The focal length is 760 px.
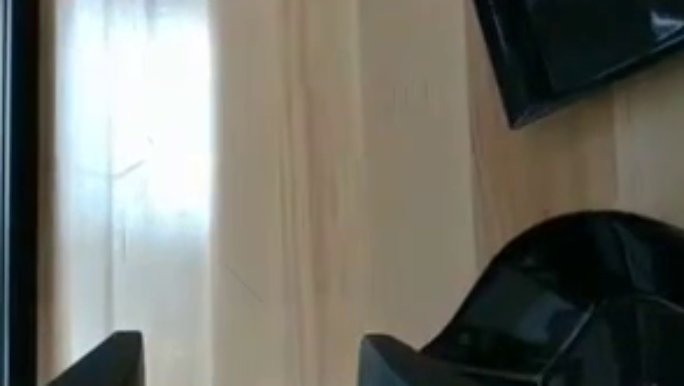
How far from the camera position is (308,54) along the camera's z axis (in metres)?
0.313

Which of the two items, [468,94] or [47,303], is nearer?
[468,94]

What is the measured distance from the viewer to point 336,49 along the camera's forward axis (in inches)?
11.92

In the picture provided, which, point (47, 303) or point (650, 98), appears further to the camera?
point (47, 303)

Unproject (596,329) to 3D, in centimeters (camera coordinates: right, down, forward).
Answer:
(6.6, 3.7, 21.4)

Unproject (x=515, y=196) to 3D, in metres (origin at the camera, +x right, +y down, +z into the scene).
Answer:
(0.051, 0.002, 0.245)

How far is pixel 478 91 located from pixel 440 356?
0.087 m

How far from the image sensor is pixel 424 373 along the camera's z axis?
95mm

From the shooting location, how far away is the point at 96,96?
0.432 meters

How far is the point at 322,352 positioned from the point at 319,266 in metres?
0.033

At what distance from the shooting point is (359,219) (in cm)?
28.6

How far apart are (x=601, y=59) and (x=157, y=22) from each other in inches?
9.68

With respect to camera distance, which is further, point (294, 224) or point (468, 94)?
point (294, 224)

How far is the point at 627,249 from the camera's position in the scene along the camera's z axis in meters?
0.196

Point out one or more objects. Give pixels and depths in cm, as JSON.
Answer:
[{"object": "rounded plate", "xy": [654, 373], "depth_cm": 20.6}]

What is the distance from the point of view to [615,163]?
0.225 meters

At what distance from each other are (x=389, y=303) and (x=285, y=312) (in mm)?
54

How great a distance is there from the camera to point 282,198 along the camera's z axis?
31.6 centimetres
